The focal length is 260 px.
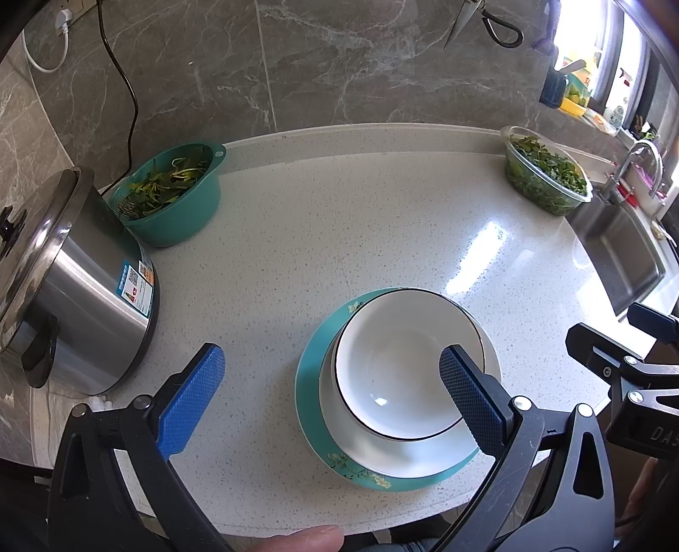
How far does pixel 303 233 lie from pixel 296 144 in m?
0.186

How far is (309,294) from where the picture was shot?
0.285 meters

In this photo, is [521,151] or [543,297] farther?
[521,151]

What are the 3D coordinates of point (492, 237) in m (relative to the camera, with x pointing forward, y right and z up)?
(0.333, 0.229, 0.060)

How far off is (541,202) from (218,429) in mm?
605

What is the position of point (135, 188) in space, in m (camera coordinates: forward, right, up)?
(0.278, -0.298, 0.132)

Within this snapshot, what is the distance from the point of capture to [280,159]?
0.418m

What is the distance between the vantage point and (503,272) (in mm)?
298

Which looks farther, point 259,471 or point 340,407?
point 259,471

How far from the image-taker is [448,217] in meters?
0.354

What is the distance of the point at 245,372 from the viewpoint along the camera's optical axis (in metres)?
0.235

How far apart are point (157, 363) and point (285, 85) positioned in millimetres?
426

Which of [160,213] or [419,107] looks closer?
[160,213]

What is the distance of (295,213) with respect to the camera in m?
0.359

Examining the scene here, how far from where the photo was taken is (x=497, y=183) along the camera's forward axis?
41.3cm

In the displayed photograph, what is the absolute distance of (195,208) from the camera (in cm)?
30.6

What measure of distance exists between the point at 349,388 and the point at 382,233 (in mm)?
229
